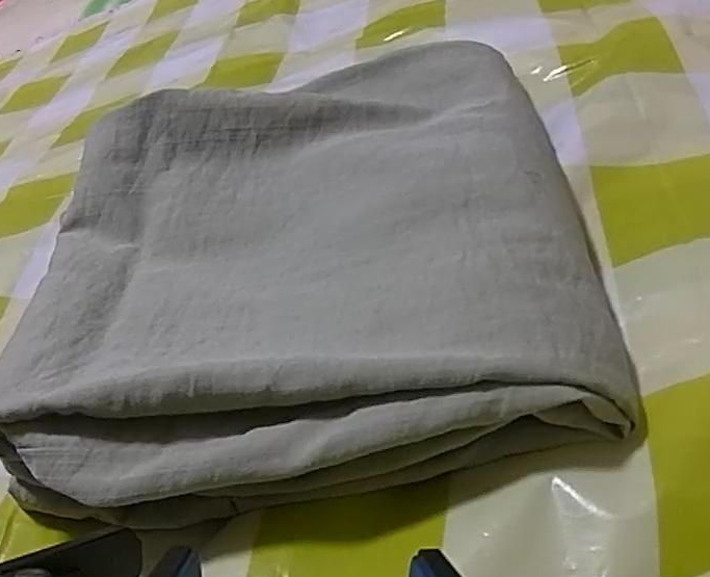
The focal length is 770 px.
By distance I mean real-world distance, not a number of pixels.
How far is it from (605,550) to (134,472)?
0.123 meters

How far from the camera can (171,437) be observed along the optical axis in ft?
0.672

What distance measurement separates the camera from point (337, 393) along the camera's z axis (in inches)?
7.72

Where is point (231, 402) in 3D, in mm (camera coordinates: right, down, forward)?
(-32, 30, 201)

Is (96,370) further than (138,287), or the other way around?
(138,287)

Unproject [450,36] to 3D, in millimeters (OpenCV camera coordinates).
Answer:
(54, -141, 420)

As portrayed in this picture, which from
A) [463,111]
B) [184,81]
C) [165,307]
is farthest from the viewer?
[184,81]

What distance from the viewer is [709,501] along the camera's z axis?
0.176 metres

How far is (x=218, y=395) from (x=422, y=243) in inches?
3.37

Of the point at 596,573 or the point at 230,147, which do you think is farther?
the point at 230,147

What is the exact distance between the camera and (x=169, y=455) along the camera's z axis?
0.659ft

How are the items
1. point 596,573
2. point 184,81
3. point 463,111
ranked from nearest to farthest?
point 596,573 → point 463,111 → point 184,81

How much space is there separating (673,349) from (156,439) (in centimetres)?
14.7

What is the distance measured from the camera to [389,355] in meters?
0.203

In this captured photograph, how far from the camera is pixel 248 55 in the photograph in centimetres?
50.3

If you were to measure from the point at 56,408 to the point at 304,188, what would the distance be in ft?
0.432

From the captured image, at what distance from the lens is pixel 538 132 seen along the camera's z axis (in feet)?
0.947

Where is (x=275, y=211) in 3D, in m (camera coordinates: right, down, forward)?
(-0.029, -0.029, 0.292)

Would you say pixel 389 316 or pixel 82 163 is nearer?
pixel 389 316

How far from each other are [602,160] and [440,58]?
0.323ft

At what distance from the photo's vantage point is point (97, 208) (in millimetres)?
306

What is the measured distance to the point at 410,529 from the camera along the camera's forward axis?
197mm

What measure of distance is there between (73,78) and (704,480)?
0.594 m
